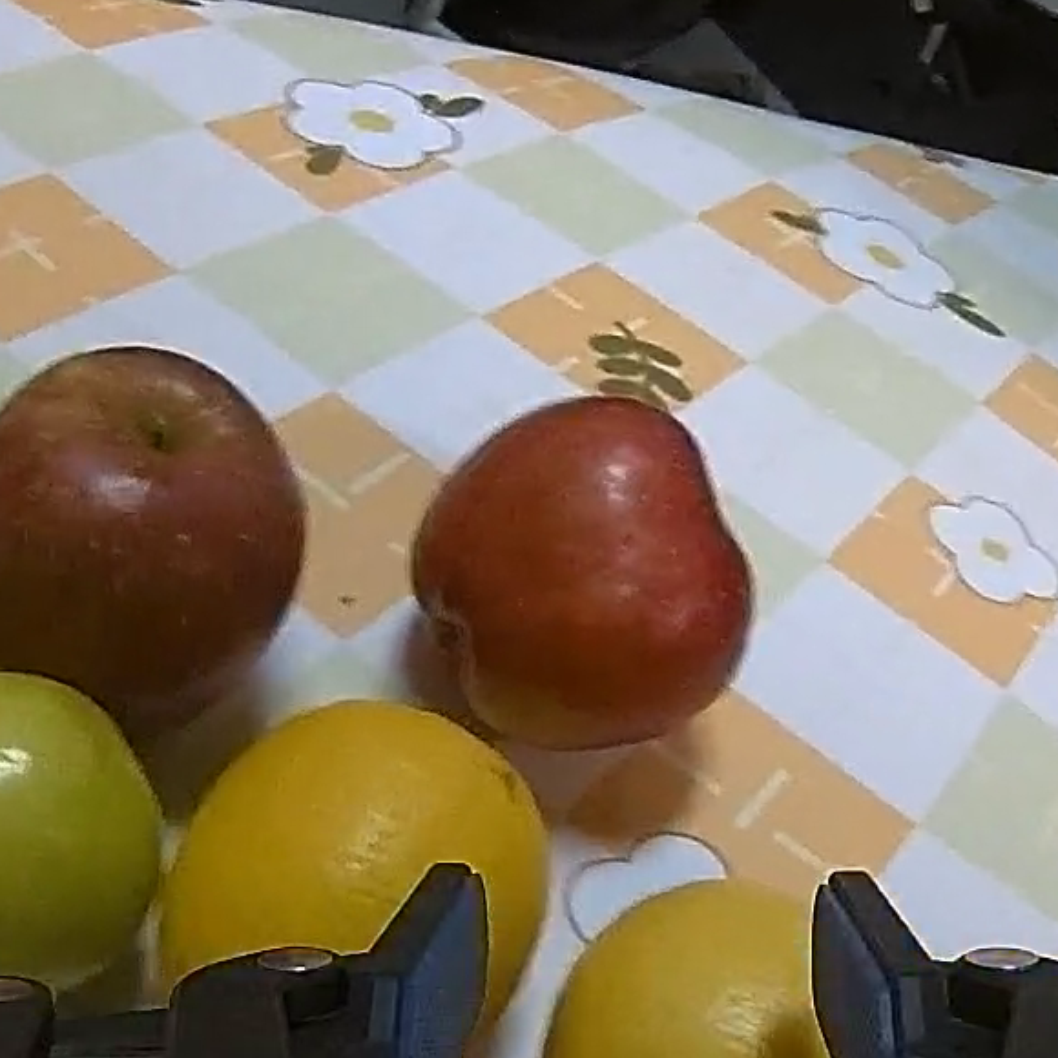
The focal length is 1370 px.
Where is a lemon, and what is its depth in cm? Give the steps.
Pixel: (340, 807)
Opposite edges: (184, 829), (546, 875)
Size in pixels = sqrt((546 - 184)^2 + (875 - 829)^2) = 365 px
Real size: about 5.3 cm
Depth = focal length * real size / size in pixels = 1370 * 5.3 / 365 = 19.9 cm
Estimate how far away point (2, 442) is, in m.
0.199
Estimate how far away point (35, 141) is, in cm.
34.2
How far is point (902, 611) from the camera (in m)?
0.334
